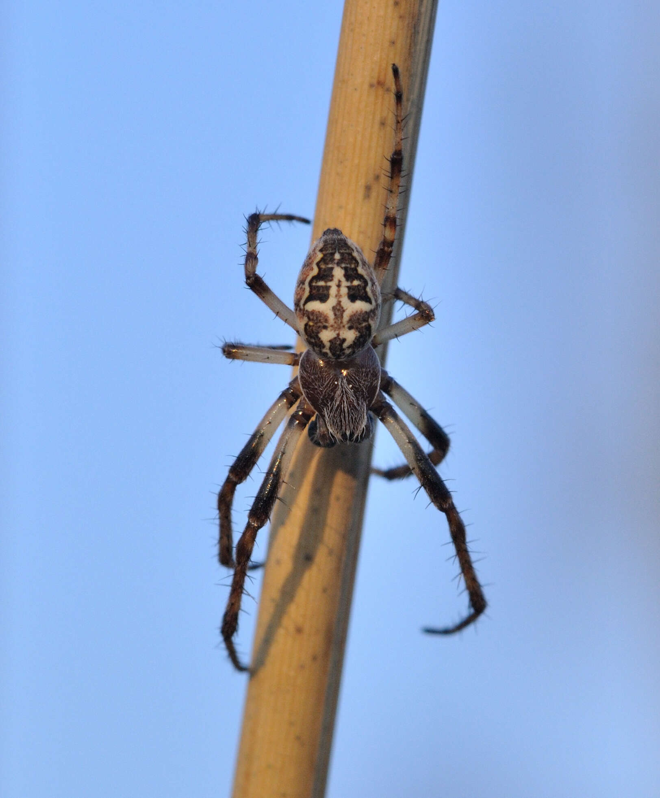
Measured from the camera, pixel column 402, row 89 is 39 mm away.
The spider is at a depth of 46 mm.
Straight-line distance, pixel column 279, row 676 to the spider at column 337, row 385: 12 mm.
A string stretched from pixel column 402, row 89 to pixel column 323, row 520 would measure 15 mm.
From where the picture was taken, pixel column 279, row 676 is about 40 mm away.
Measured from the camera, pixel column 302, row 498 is 41 mm away.
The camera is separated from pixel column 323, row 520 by 40 mm.
